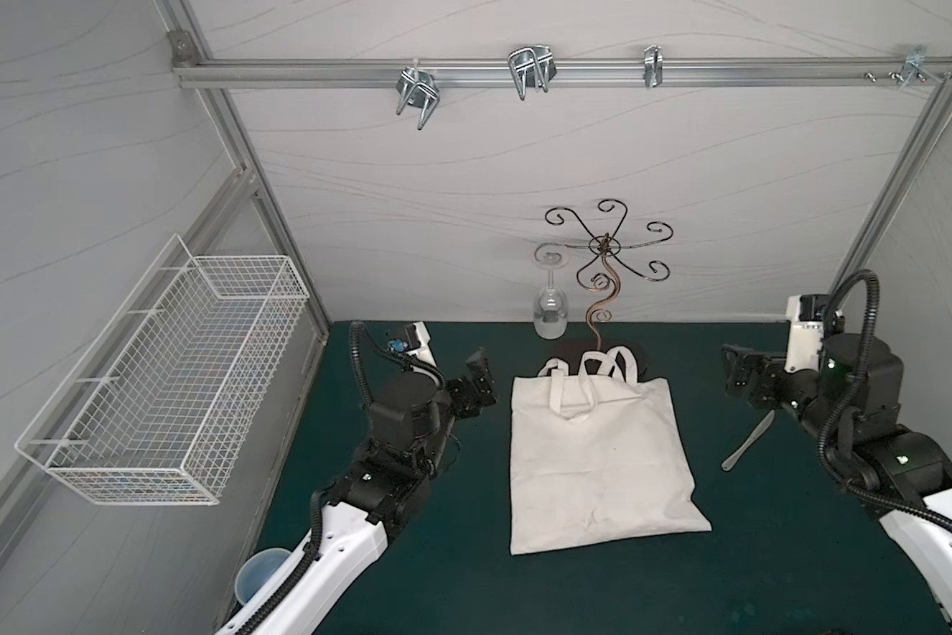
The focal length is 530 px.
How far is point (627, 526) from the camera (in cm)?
87.5
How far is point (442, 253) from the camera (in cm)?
109.2
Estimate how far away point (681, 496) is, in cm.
91.6
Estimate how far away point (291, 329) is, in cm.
77.6
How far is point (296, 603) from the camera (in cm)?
45.1
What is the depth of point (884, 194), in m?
1.005
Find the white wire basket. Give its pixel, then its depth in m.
(164, 406), 0.697 m
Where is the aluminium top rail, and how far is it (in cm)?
(188, 70), 78.1 cm
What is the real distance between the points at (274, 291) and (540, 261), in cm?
40.1
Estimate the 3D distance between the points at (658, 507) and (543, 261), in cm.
45.7
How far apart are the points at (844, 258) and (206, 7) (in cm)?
123.9
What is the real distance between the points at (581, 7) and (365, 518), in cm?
76.6
